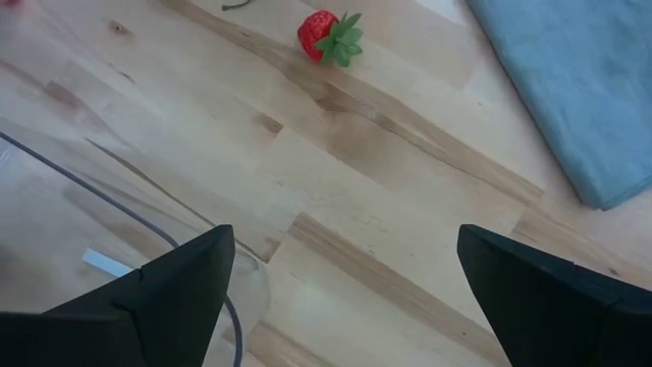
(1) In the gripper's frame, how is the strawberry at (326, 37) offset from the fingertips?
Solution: left by 1.0 cm / up by 6.9 cm / forward by 14.1 cm
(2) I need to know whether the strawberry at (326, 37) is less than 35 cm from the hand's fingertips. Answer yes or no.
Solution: yes
